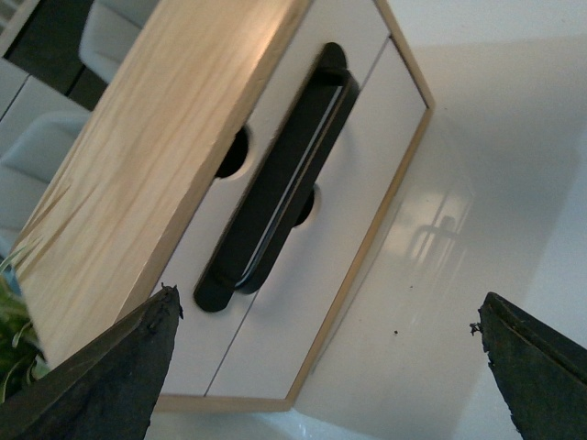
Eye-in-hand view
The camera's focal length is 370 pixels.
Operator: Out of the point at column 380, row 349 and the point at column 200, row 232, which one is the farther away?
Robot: point at column 380, row 349
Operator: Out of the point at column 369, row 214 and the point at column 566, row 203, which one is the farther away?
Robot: point at column 369, row 214
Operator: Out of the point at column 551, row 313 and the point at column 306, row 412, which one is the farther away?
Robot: point at column 306, row 412
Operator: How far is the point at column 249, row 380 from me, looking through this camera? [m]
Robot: 0.291
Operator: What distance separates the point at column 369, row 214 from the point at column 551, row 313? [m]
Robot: 0.163
